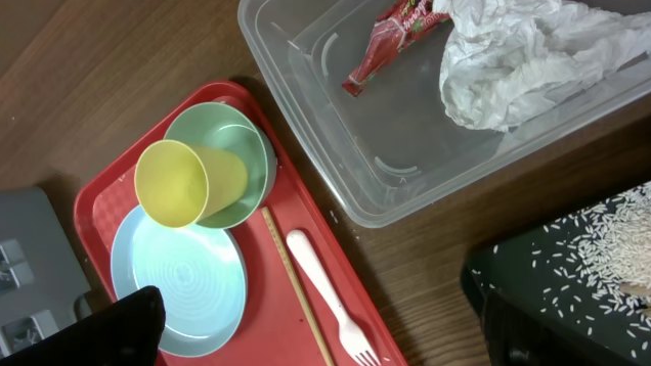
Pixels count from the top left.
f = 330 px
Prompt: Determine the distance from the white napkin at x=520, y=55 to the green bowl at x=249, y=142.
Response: 251 millimeters

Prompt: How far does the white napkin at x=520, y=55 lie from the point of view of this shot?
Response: 252 millimeters

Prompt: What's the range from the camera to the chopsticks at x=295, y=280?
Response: 342 millimeters

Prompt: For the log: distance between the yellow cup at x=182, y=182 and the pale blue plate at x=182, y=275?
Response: 132 millimeters

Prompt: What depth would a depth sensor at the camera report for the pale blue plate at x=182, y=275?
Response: 388 millimeters

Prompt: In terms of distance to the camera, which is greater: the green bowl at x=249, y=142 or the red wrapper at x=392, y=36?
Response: the green bowl

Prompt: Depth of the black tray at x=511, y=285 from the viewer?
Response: 286 millimeters

